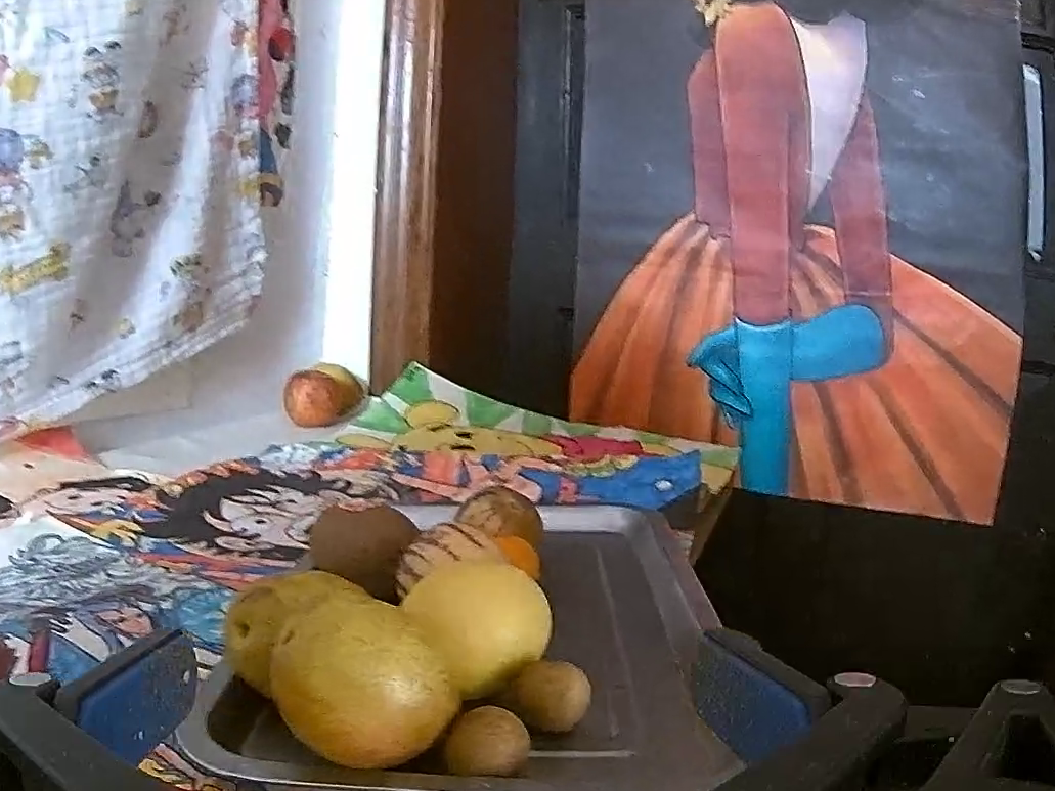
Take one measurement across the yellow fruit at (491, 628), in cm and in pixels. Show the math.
True size ~ 4.8 cm
Edges: (448, 565), (520, 669)
Size in pixels = sqrt((520 - 448)**2 + (669 - 565)**2) = 126 px
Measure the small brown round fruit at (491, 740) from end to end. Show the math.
True size ~ 2.7 cm
Edges: (444, 740), (529, 740)
Size in pixels = 529 - 444 = 85 px
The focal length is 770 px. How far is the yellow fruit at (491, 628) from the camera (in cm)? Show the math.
Distance = focal length * true size / size in pixels = 770 * 4.8 / 126 = 29.3 cm
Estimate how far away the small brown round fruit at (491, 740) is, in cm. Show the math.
Distance = focal length * true size / size in pixels = 770 * 2.7 / 85 = 24.5 cm
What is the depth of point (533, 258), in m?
0.997
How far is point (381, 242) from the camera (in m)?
0.843
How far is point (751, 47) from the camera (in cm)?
80.9
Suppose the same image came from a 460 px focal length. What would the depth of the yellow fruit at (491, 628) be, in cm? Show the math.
Distance = focal length * true size / size in pixels = 460 * 4.8 / 126 = 17.5 cm
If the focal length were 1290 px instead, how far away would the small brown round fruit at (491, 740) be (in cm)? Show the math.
Distance = focal length * true size / size in pixels = 1290 * 2.7 / 85 = 41.0 cm
